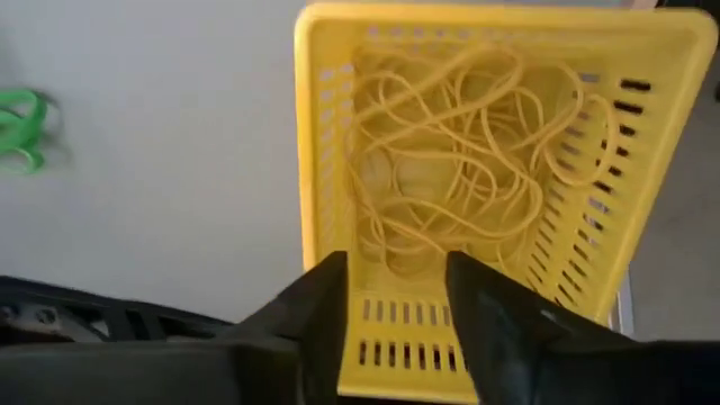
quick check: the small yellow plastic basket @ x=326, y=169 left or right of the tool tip left
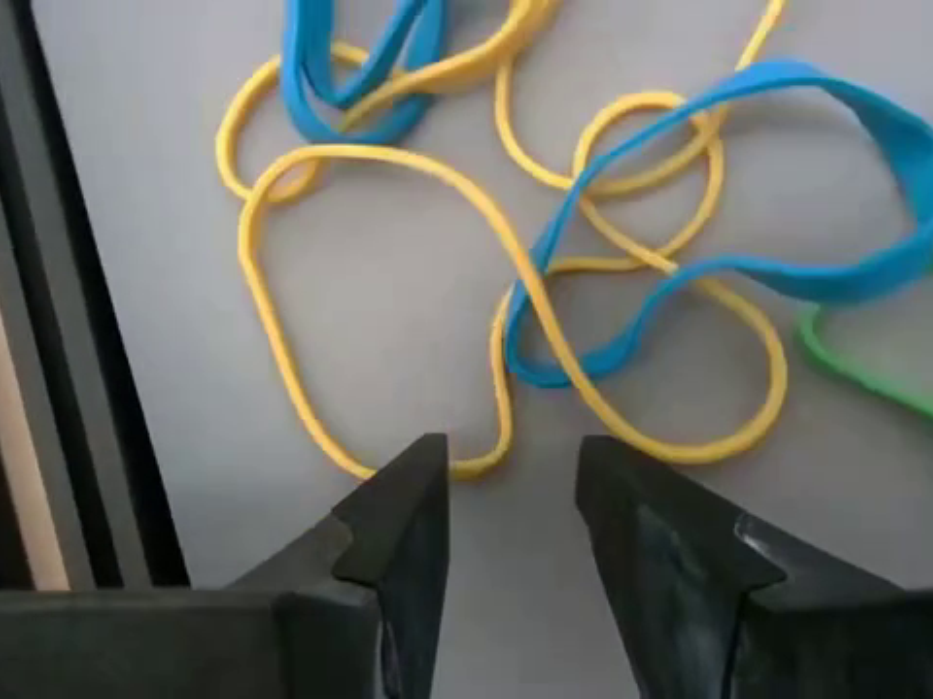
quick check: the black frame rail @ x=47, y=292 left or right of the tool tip left
